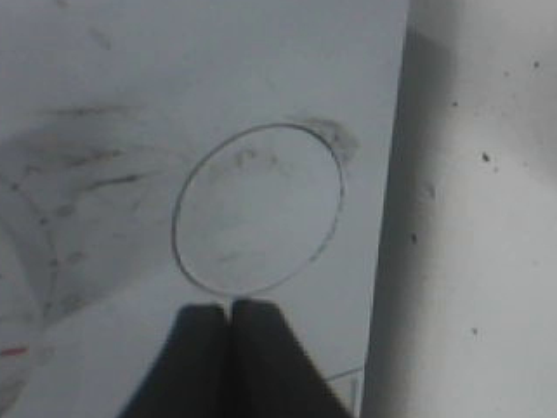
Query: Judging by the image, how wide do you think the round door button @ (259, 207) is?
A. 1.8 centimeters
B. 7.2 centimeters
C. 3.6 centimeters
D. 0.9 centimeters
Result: C
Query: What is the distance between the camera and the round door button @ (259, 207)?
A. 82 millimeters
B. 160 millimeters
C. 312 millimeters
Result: B
